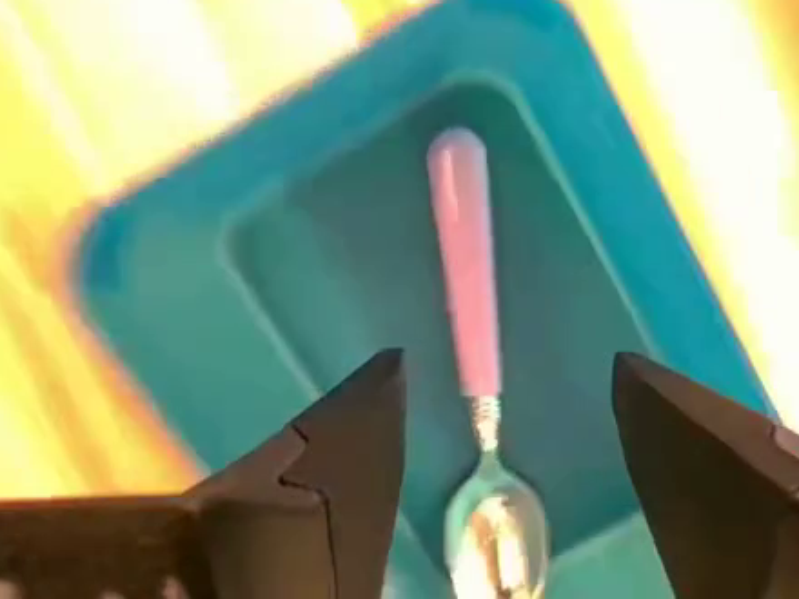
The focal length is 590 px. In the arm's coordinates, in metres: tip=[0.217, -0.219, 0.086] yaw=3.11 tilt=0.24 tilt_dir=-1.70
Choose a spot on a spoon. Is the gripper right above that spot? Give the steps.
Spoon: pixel (467, 291)
Going straight down, the gripper lands at: (493, 293)
Offset right in the picture ≈ -0.009 m
Offset up in the picture ≈ 0.001 m
Picture right, in the arm's axes = (cos(yaw), sin(yaw)) = (cos(3.11), sin(3.11)) = (-1.000, 0.032)
Picture up, in the arm's axes = (-sin(yaw), cos(yaw)) = (-0.032, -1.000)
Move = offset right × picture right + offset up × picture up = -0.009 × (-1.000, 0.032) + 0.001 × (-0.032, -1.000) = (0.009, -0.001) m
New position = tip + move = (0.217, -0.219) + (0.009, -0.001) = (0.226, -0.220) m
Length of the move = √(0.009² + (-0.001)²) = 0.009 m
Lined up (within 0.02 m)? 0.009 < 0.02, so yes
